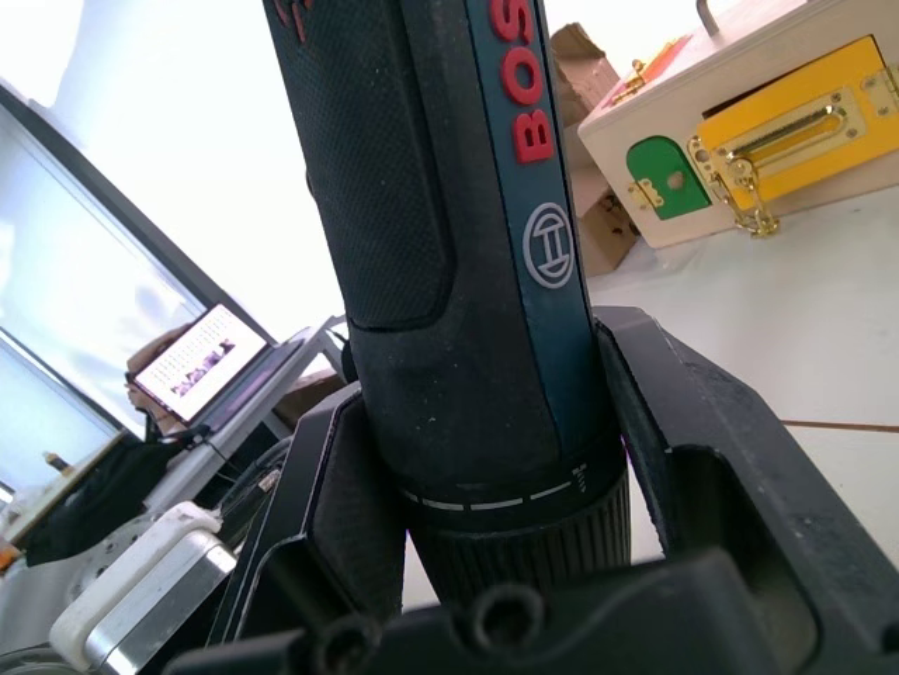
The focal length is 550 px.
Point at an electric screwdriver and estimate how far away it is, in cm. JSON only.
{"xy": [423, 104], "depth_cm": 6.0}
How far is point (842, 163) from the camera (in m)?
0.34
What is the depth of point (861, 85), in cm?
31.1
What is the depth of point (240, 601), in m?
0.06
